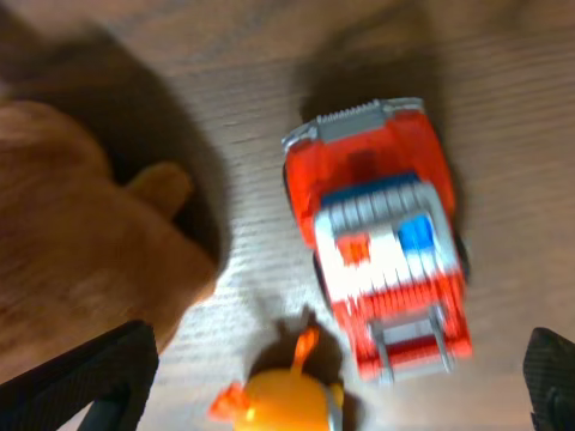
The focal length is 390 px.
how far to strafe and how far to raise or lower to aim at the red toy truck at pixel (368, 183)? Right 11 mm, up 29 mm
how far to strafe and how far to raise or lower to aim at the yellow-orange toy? Left 25 mm, down 90 mm
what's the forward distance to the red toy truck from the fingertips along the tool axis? 44 mm
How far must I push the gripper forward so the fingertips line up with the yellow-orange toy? 61 mm
